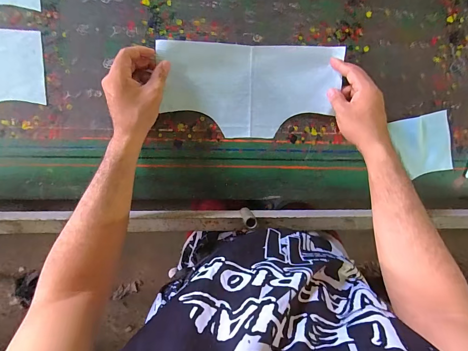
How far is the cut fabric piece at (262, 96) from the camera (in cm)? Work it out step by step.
Opposite edges: (166, 80), (341, 87)
Real size ≈ 29.8 cm
Size in pixels = √((341 − 166)² + (87 − 80)²) = 175 px
Focal length ≈ 280 px
Depth = focal length × real size ÷ size in pixels = 280 × 29.8 ÷ 175 = 47.7 cm
